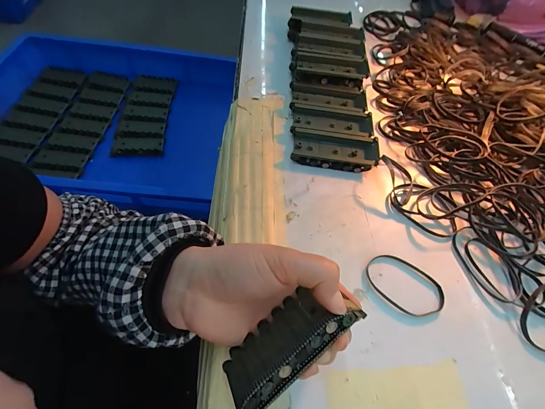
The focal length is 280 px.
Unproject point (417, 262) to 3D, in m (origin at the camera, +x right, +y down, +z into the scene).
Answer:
(0.140, 0.056, 0.267)

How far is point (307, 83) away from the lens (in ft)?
1.22

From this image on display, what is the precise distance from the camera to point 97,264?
0.23 meters

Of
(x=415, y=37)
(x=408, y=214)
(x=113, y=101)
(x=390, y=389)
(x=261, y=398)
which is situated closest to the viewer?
(x=261, y=398)

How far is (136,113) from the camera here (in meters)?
0.57

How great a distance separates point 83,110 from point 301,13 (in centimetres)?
45.8

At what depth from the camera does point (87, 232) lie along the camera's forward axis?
263mm

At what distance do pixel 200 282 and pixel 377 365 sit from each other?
158mm

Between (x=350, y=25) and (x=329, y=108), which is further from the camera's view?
(x=350, y=25)

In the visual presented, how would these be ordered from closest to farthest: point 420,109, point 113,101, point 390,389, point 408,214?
point 390,389, point 408,214, point 420,109, point 113,101

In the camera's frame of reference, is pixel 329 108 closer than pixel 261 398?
No

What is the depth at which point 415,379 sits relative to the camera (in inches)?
8.54

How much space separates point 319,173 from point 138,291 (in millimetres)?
219

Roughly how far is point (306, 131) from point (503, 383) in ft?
0.97

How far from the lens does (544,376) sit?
0.739 feet

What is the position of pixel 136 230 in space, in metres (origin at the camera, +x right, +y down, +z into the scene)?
(-0.109, 0.020, 0.223)

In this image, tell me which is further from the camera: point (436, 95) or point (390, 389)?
point (436, 95)

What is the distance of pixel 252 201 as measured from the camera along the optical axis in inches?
11.33

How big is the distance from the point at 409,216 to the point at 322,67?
9.07 inches

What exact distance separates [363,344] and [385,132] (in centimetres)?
25.9

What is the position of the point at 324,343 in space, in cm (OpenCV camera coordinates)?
(3.3, 8.7, 17.2)

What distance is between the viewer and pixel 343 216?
289 mm

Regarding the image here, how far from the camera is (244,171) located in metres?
0.30
